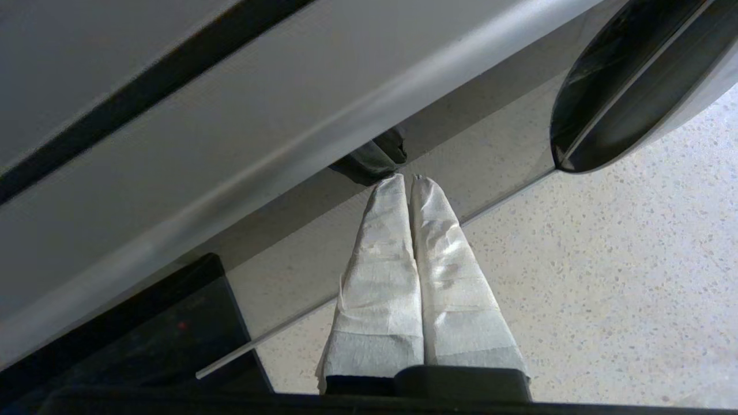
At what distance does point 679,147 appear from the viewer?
302 mm

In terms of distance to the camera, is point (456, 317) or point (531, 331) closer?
point (456, 317)

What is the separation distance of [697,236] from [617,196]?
66mm

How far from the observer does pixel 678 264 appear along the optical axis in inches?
11.39

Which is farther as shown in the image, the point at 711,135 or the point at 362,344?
the point at 711,135

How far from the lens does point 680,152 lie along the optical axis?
301mm

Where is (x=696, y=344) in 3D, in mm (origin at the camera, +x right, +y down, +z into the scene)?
(253, 106, 280)

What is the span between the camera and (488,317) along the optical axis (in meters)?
0.082

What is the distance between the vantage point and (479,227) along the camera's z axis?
12.68 inches

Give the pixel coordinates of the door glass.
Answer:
[490, 156]

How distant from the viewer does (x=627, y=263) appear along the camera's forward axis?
29.6 cm

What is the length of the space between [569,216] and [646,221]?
0.060 m

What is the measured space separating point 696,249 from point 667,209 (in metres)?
0.037

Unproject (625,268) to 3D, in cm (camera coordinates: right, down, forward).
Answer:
(20.8, 4.9, 29.6)

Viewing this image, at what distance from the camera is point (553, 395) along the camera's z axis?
0.966 feet

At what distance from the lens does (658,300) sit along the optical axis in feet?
0.945
